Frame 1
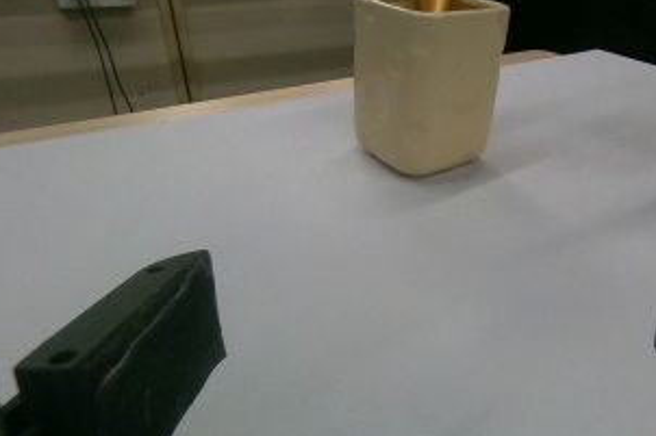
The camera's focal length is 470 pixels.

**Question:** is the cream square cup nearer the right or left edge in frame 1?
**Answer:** right

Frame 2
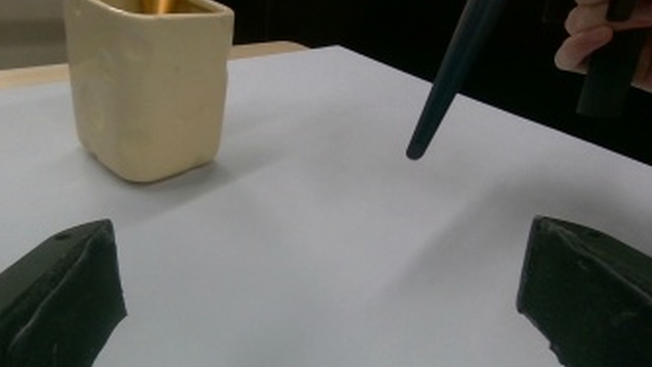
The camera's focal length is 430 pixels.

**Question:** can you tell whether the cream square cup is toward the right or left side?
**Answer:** left

